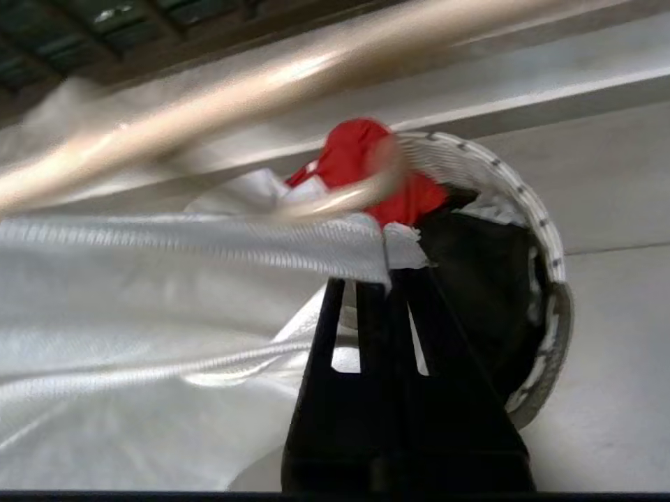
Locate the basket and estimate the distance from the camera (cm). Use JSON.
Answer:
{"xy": [545, 230], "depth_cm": 41.8}

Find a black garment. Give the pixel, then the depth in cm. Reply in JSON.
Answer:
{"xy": [482, 279], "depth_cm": 43.7}

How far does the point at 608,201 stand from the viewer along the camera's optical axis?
2.344 feet

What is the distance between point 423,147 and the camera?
50.0 centimetres

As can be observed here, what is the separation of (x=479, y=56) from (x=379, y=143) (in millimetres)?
234

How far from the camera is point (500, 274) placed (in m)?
0.43

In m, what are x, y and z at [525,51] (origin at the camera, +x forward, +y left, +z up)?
(0.609, -0.258, 0.272)

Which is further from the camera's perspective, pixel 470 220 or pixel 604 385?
pixel 604 385

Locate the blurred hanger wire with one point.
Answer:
(203, 111)

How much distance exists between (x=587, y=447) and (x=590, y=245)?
30.4 centimetres

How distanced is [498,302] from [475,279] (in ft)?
0.10

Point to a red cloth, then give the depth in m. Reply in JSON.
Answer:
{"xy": [349, 157], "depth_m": 0.473}

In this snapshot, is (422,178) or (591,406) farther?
(591,406)

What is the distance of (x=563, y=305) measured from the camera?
0.37 meters

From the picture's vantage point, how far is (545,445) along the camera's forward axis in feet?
2.21

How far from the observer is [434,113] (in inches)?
30.67

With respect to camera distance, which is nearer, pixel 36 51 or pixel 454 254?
pixel 454 254

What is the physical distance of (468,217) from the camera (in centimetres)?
49.6

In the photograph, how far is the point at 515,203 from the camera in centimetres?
46.2

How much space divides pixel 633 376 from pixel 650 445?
9.4 centimetres

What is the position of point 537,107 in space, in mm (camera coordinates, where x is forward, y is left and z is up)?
(741, -334, 238)
